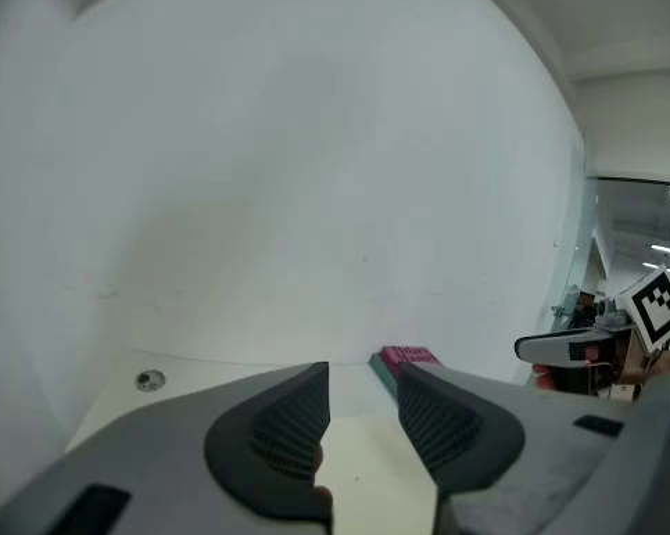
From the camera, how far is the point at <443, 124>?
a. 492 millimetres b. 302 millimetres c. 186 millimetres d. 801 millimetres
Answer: a
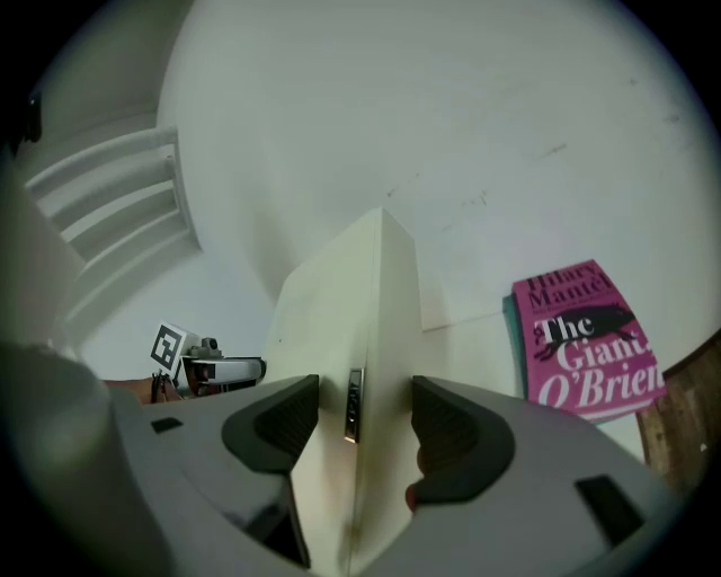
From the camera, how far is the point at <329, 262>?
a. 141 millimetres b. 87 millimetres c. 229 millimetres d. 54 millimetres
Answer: a
